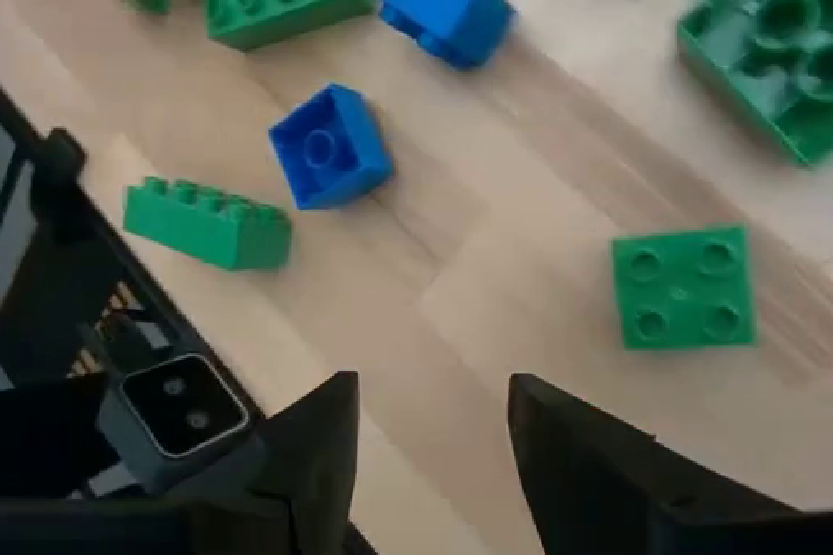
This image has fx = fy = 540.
<question>With col = int(2 * x / width), which index would the green block located at x=250, y=23 get, column 1 or column 0?</question>
<answer>column 0</answer>
<question>Scanning sideways across the image, starting from which edge, right or left, would the green block located at x=250, y=23 turn up later?</question>
<answer>right</answer>
<question>Was the camera aimed too far left to have the green studded plastic brick located at x=217, y=227 centred?</question>
<answer>no</answer>
